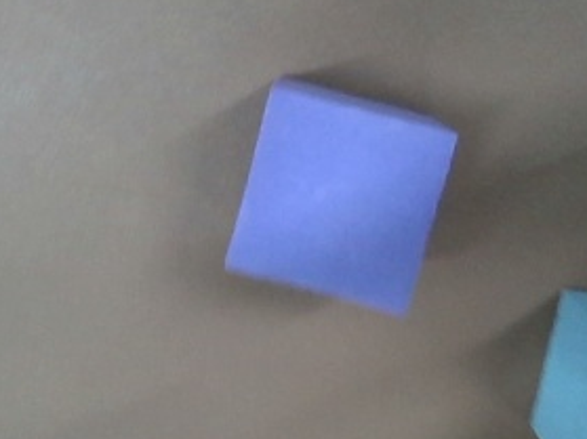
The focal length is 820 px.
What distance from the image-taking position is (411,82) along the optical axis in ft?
0.995

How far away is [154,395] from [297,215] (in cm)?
12.2

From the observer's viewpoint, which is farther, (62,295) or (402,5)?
(62,295)

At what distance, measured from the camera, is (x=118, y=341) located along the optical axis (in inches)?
12.88

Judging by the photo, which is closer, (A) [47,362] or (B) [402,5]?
(B) [402,5]

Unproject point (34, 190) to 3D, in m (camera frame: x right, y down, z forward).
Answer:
(-0.100, -0.011, 0.314)

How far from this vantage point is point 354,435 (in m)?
0.335

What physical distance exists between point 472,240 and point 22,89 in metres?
0.181

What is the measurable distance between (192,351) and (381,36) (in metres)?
0.144

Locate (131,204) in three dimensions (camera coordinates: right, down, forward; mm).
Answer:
(-62, -6, 315)

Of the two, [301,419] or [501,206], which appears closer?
[501,206]

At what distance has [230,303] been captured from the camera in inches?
12.73

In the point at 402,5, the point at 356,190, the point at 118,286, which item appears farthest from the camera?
the point at 118,286

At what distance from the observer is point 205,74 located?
303 millimetres

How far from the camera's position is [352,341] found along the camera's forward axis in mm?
326

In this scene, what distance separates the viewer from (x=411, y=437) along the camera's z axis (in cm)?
33.5

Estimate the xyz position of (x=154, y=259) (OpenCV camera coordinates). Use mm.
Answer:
(-54, 16, 320)

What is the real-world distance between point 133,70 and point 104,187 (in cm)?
4.7

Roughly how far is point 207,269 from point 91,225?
4.8 centimetres

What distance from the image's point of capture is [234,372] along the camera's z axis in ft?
1.082

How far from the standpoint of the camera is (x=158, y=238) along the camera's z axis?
12.50 inches

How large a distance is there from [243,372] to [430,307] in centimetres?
7.9

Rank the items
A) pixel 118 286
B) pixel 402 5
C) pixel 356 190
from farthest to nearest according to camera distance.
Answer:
pixel 118 286, pixel 402 5, pixel 356 190
